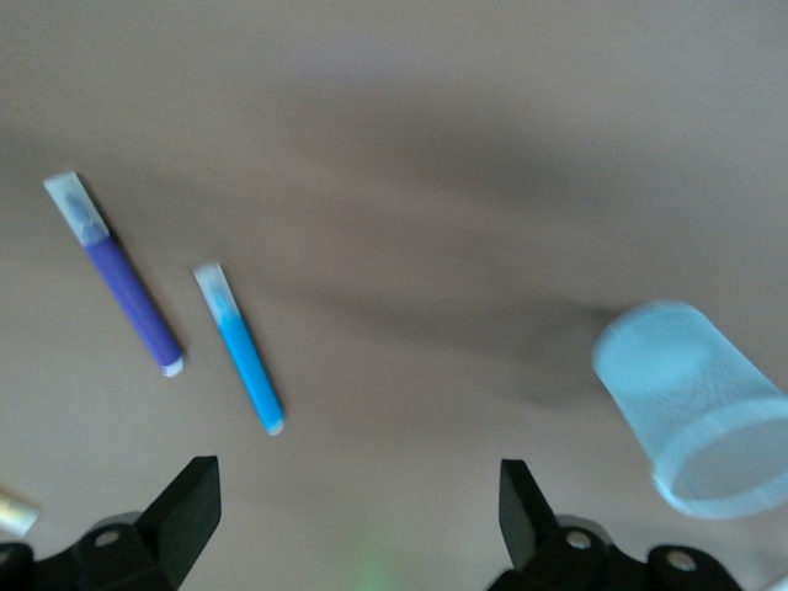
Prompt: Which lateral direction should the end effector move to line up with the blue marker near (209,273)?
Response: left

Prompt: If the robot picked up the purple pen near (72,200), would it need to carry it left or right to reach the blue marker near (209,273)?
Response: right

Prompt: If the gripper travels 5 centimeters the way it's pointing, do its fingertips stop short of the point level with the purple pen near (72,200)?
Response: yes

